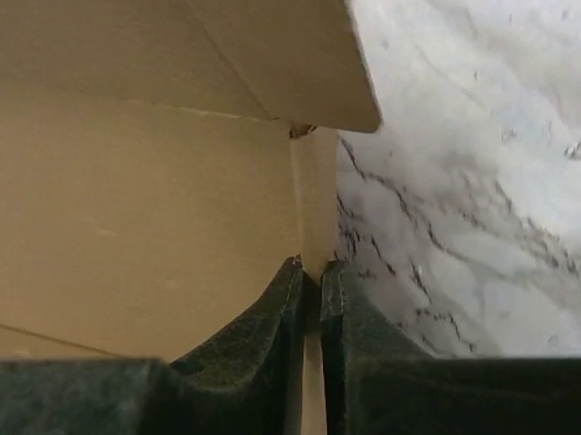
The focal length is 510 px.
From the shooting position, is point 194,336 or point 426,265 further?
point 194,336

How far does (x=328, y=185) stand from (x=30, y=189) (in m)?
0.125

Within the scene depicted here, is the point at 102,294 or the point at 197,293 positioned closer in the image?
the point at 197,293

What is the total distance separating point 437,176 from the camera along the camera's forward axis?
0.185 meters

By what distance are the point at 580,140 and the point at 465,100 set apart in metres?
0.042

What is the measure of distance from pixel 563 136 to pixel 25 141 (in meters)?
0.189

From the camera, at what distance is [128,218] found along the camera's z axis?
0.192 metres

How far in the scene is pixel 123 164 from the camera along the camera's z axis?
0.585ft

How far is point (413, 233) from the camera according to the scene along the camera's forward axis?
18.9cm

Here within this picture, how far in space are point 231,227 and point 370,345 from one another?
9.9cm

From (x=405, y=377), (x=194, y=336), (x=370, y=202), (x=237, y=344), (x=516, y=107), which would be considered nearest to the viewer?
(x=405, y=377)

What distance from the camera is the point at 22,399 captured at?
0.035m

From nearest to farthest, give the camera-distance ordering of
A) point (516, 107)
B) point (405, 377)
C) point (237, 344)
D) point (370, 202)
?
1. point (405, 377)
2. point (237, 344)
3. point (516, 107)
4. point (370, 202)

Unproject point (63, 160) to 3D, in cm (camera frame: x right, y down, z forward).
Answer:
(-7.9, -2.0, 18.7)

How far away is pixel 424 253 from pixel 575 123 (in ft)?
0.230

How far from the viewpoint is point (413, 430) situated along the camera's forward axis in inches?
1.23

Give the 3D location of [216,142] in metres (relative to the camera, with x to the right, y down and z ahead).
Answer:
(-0.022, -0.023, 0.158)

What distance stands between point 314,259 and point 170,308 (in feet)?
0.315

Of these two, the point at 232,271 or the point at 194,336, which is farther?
the point at 194,336

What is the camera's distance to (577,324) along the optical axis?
171mm

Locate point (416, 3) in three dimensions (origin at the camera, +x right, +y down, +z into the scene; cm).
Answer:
(4.7, -7.9, 18.4)

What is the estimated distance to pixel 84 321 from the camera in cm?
23.6

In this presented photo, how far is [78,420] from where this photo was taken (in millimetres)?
34
